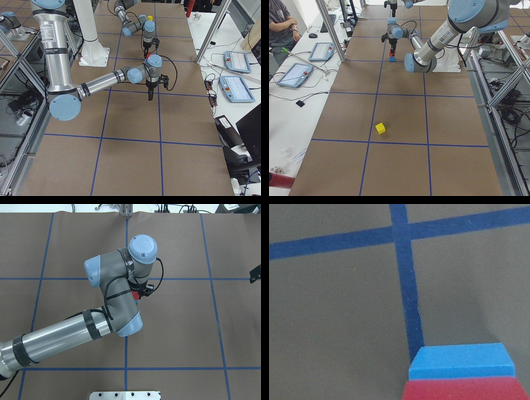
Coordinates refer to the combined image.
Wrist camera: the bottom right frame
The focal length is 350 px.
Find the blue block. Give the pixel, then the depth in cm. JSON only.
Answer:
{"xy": [459, 362], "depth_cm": 17.3}

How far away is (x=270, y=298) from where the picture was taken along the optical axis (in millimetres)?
231

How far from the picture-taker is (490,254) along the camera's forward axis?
8.02 inches

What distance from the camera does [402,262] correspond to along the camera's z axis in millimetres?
214

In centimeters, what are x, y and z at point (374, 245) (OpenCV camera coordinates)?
(-1.5, -3.5, 21.6)

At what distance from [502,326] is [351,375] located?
100 mm

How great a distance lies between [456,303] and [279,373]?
0.121 meters

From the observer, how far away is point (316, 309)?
8.92 inches

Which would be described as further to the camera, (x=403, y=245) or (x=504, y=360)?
(x=403, y=245)

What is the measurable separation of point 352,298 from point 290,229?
5.8 cm

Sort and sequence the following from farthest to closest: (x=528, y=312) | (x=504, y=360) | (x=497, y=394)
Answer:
(x=528, y=312), (x=504, y=360), (x=497, y=394)

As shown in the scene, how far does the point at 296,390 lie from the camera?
23.5 centimetres

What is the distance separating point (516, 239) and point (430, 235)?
0.052 m

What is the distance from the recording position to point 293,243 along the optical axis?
0.738 ft

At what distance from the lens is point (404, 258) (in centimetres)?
21.3

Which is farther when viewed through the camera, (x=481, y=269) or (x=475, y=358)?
(x=481, y=269)

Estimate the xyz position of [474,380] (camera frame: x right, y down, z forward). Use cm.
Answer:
(3.5, 3.7, 16.3)

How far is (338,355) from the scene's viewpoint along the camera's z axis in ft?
0.745
